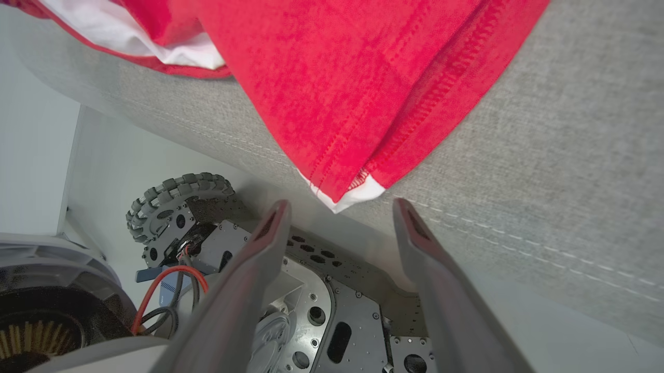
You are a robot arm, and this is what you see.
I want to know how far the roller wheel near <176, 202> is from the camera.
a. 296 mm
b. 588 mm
b
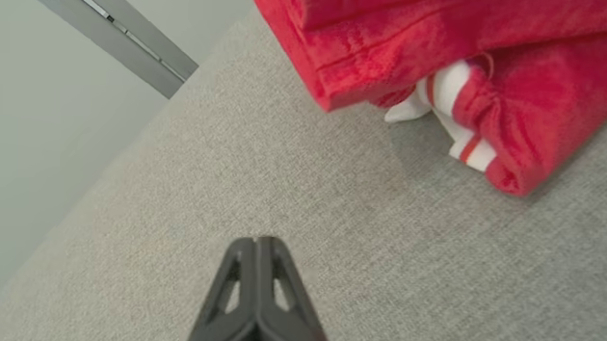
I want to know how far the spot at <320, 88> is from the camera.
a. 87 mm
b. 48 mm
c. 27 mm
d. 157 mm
d
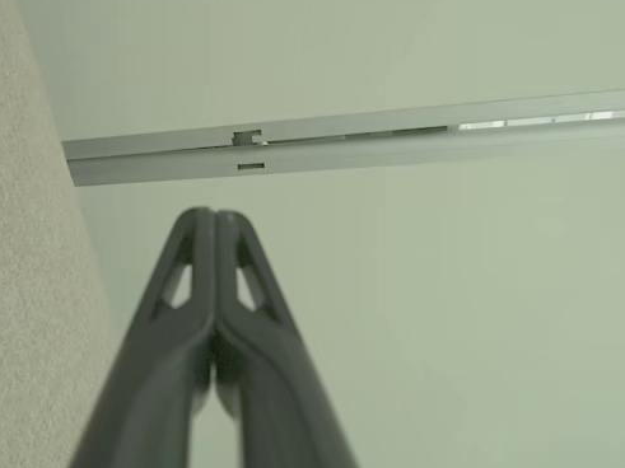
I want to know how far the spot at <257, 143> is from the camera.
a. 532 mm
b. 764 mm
b
